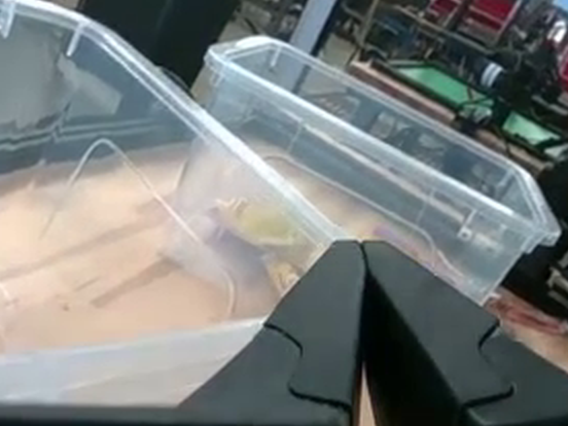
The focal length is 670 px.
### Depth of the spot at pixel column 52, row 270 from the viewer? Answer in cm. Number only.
41.3

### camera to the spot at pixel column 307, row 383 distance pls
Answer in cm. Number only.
6.3

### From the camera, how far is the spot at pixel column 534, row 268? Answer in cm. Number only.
75.1

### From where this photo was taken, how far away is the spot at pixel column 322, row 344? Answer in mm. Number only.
70

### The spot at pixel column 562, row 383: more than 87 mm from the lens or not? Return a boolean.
false

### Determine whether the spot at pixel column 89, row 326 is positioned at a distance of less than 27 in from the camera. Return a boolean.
true

